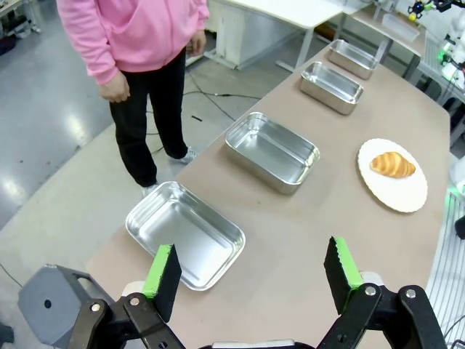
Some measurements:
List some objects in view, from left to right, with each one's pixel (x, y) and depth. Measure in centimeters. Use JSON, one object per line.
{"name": "silver metal tray", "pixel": [206, 243], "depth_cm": 46.6}
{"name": "white desk", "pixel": [277, 287], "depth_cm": 43.5}
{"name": "silver metal tray", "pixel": [281, 158], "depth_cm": 59.0}
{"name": "silver metal tray", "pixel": [339, 92], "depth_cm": 75.5}
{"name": "silver metal tray", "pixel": [362, 64], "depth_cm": 87.7}
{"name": "white desk", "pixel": [365, 16], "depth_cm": 135.5}
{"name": "croissant", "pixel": [392, 164], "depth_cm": 56.6}
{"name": "clear plastic container", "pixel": [395, 24], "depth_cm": 132.7}
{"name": "white plate", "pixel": [407, 195], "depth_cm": 56.0}

